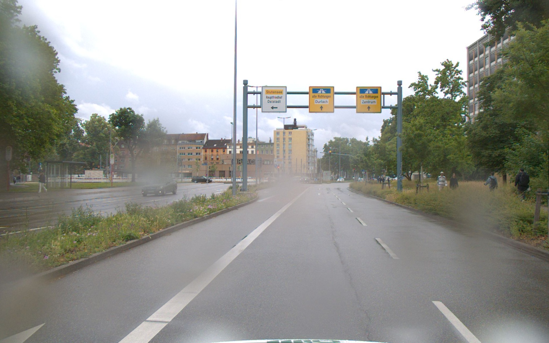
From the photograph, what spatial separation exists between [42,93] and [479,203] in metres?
43.9

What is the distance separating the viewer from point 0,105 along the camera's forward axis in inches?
1186

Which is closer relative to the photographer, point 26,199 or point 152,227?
point 152,227

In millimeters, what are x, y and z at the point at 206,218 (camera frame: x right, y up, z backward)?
(-2300, -1499, -14538)

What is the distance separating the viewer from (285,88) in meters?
31.9

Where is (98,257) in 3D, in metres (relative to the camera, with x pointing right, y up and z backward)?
(-2.94, -1.38, -7.52)

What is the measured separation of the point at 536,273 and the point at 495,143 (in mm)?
39253

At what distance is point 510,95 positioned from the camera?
1133cm

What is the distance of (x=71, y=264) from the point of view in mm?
6785

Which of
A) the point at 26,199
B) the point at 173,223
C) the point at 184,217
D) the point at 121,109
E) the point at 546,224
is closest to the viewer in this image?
the point at 546,224

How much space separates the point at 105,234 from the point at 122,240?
2.25 feet

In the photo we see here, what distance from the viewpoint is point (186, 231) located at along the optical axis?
11628 mm

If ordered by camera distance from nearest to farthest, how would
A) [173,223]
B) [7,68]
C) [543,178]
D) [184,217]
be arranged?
[173,223] < [184,217] < [543,178] < [7,68]

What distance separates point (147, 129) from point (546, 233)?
66.0 metres

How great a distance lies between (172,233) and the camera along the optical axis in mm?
10964

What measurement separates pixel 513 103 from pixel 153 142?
6485cm

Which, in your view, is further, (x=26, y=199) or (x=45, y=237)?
(x=26, y=199)

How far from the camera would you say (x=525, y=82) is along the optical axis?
10.6 metres

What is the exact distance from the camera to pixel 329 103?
31.9 metres

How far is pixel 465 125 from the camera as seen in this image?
45034 mm

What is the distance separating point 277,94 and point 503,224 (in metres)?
21.5

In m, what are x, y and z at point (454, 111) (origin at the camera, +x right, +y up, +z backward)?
(23.62, 7.40, -62.05)

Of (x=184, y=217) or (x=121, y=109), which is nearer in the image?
(x=184, y=217)
